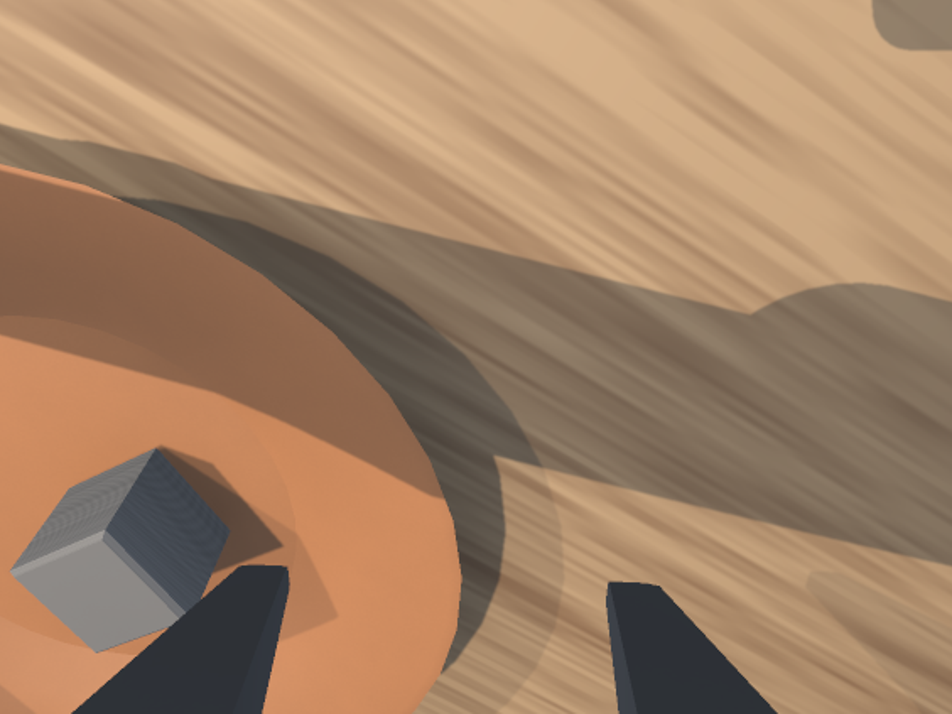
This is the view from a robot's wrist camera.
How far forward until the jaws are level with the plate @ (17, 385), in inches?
about 3.3in

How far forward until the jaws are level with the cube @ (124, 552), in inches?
about 2.0in

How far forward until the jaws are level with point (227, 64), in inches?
about 3.3in

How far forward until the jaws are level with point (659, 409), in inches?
about 3.2in

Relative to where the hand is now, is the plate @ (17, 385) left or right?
left

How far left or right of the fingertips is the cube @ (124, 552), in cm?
left 7.7cm

